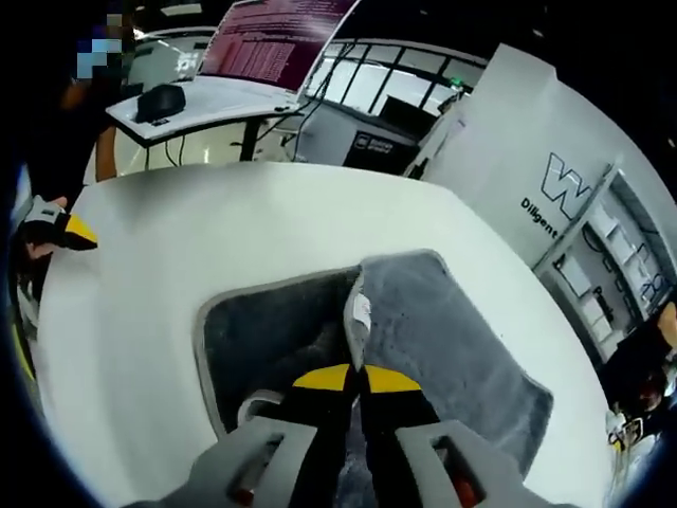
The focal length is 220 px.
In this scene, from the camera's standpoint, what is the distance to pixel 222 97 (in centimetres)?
19.9

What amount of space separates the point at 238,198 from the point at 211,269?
0.462ft

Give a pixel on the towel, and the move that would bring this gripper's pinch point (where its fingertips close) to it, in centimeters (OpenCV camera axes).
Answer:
[444, 329], offset (10.6, 2.8, 13.1)

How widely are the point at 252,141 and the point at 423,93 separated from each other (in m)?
3.604

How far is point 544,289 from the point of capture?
24.46 inches

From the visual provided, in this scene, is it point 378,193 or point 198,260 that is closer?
point 198,260

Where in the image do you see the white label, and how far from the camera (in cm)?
(360, 313), 15.5 cm

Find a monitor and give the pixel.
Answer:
(270,37)

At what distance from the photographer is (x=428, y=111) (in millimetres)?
2734

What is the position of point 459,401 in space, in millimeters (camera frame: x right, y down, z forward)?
(116, 149, 188)

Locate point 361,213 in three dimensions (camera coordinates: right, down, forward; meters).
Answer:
(0.016, -0.090, 0.391)

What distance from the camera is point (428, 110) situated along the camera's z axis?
2726 millimetres

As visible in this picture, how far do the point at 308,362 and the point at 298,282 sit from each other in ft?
0.282

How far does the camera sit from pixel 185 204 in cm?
23.6

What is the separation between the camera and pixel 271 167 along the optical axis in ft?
1.285

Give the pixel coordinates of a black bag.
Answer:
(161, 102)

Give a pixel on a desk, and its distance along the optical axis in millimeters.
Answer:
[212, 101], 183 millimeters

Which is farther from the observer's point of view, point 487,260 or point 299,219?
point 487,260

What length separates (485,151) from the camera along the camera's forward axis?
6.137 ft

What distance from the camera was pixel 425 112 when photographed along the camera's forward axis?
2.604m

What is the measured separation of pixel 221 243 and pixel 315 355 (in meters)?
0.161

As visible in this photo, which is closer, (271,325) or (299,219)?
(271,325)
